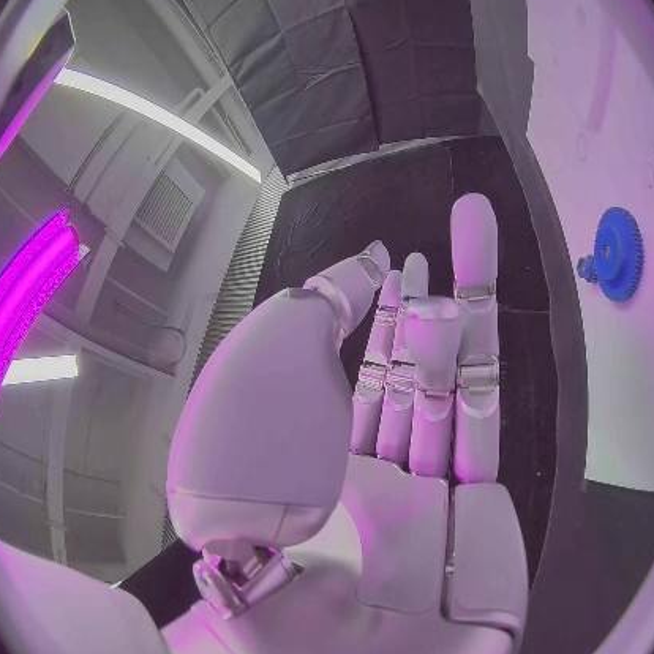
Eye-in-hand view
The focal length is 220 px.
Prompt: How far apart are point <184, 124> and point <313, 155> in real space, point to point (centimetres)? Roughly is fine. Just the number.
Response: 89

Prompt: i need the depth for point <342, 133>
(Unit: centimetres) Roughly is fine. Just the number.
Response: 102

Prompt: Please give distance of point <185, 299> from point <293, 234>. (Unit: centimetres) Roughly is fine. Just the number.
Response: 108

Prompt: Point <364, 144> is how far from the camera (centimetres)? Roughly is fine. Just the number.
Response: 106

